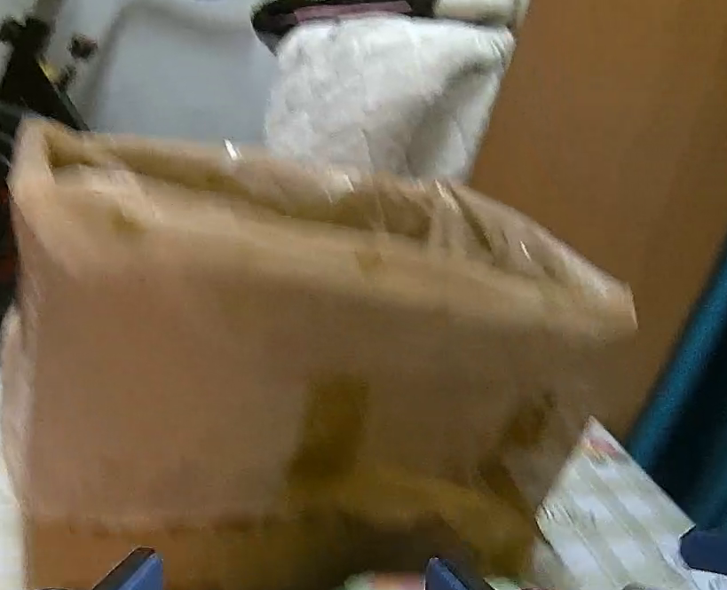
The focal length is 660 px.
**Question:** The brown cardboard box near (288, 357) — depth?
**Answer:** 23.8 centimeters

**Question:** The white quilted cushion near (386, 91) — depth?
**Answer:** 83.5 centimeters

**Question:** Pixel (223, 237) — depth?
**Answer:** 21.1 centimeters

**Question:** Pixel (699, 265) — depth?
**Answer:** 70.8 centimeters

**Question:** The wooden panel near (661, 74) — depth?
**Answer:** 65.3 centimeters

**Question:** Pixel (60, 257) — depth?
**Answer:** 19.0 centimeters

